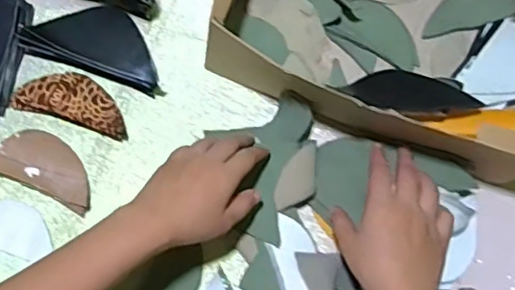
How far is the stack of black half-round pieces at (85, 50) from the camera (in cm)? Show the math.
Opposite edges: (19, 32), (158, 78)
Real size ~ 15.0 cm
Apparent size = sqrt((158 - 19)**2 + (78 - 32)**2) = 146 px
Focal length ~ 570 px
Depth = focal length * real size / apparent size = 570 * 15.0 / 146 = 58.6 cm
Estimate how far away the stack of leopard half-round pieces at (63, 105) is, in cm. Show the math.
Opposite edges: (11, 99), (128, 135)
Real size ~ 12.4 cm
Apparent size = sqrt((128 - 11)**2 + (135 - 99)**2) = 122 px
Depth = focal length * real size / apparent size = 570 * 12.4 / 122 = 57.9 cm
